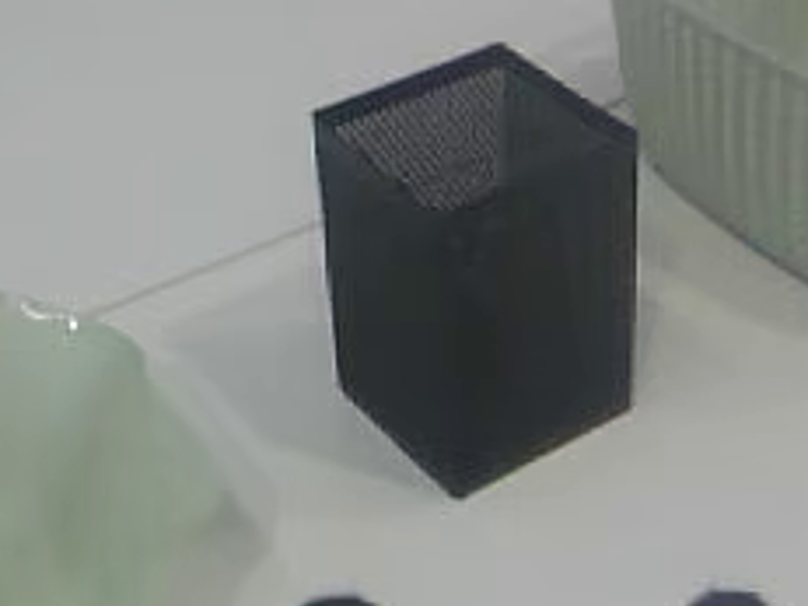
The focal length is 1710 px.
Can the hand, opened 2 inches, get around the pen holder near (470, 373)? No
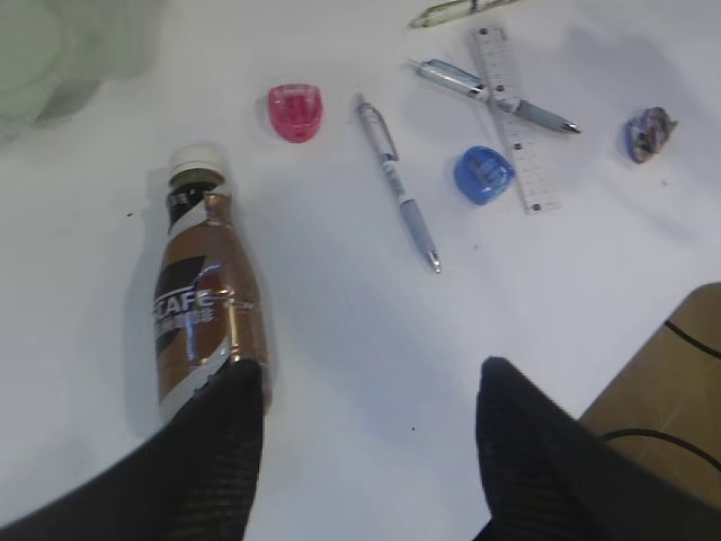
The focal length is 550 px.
Can the hand, opened 0.66 inches, get around the pink sharpener near (294, 104)? No
